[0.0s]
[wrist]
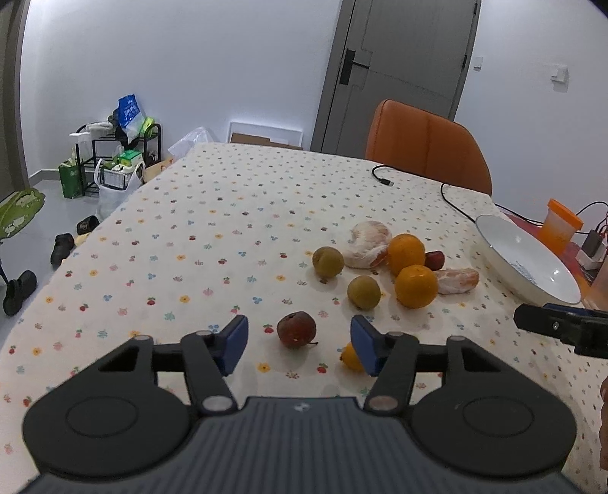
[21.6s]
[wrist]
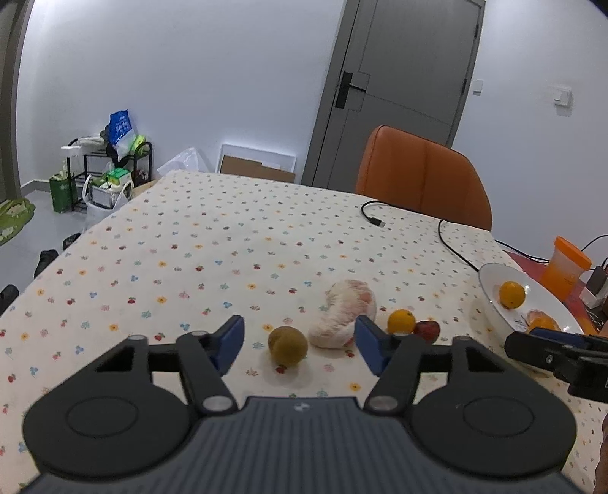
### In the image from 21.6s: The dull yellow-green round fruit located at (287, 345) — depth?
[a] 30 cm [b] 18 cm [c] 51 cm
b

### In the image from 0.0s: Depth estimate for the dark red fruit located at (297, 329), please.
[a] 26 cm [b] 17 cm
b

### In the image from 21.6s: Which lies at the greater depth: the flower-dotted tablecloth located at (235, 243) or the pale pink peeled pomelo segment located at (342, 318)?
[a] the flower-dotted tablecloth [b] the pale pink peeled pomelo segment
a

